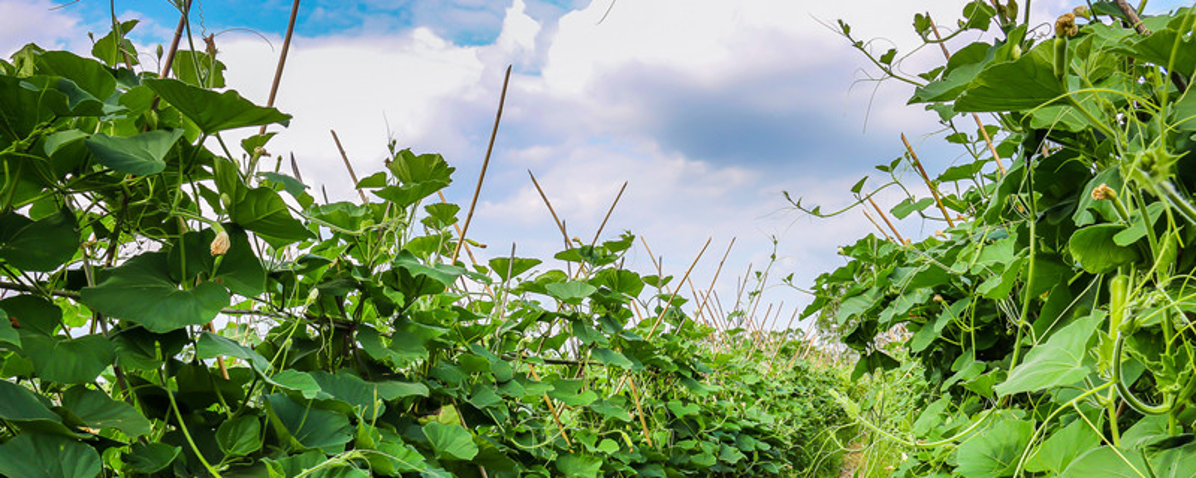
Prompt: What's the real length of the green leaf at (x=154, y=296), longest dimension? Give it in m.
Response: 0.22

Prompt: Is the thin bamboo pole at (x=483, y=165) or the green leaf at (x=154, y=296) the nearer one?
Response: green leaf

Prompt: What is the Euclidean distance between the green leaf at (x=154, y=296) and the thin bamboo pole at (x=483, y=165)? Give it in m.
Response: 1.11

